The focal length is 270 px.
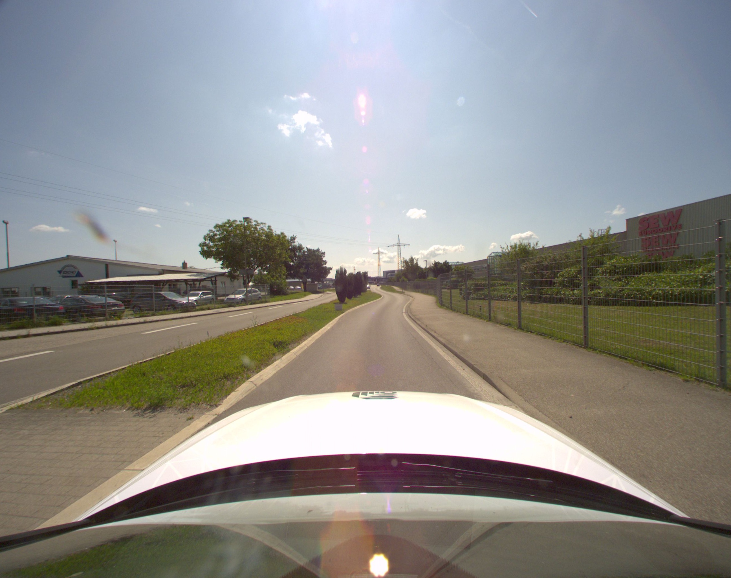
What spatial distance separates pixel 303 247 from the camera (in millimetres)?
60907

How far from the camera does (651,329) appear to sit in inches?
247

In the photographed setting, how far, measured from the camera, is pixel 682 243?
1681 inches

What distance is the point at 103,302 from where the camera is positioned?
585 inches

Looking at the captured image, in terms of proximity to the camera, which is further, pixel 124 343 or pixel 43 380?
pixel 124 343

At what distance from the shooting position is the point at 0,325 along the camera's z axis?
11.8m

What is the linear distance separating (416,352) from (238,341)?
4.66 meters

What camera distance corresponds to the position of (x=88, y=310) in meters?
14.2

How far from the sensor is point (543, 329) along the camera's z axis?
738 cm

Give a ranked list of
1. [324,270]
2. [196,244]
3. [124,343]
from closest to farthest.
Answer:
[124,343]
[196,244]
[324,270]

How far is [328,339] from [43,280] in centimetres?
4686

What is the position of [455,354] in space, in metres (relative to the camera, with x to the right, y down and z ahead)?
(1.82, 1.42, 5.89)

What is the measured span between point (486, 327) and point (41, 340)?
14680 millimetres

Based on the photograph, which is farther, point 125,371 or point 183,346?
point 183,346

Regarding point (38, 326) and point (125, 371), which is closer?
point (125, 371)

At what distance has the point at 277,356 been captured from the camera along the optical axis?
236 inches

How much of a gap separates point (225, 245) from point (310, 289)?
93.0 ft

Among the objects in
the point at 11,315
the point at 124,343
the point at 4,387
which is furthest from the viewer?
the point at 11,315

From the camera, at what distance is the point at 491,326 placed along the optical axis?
29.0 feet

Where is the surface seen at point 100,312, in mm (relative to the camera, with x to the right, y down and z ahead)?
(-14724, 1317, 14911)

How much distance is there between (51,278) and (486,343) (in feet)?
165

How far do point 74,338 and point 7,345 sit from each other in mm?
1415

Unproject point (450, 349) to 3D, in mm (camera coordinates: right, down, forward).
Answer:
(1860, 1424, 6393)
